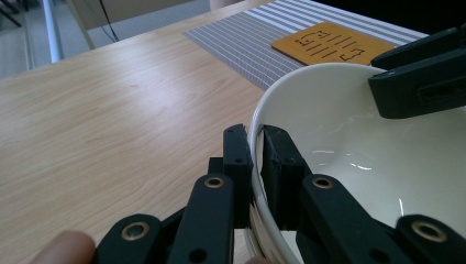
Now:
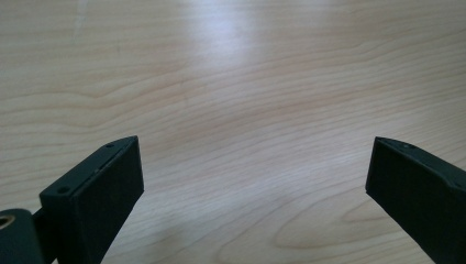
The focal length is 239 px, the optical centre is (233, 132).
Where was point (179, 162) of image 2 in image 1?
out of view
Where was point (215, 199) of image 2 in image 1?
out of view
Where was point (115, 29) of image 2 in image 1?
out of view
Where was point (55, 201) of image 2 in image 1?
on the gripper
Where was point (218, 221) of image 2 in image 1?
out of view
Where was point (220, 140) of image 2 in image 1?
out of view
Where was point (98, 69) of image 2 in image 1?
out of view
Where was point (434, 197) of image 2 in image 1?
on the gripper
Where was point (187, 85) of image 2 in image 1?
out of view
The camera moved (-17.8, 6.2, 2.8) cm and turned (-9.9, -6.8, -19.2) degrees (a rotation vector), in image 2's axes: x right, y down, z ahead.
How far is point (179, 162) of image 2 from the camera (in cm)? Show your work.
In image 1: out of view, so can't triangulate
Estimated depth: about 13.9 cm
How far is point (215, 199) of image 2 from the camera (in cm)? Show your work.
In image 1: out of view, so can't triangulate
Estimated depth: about 12.8 cm
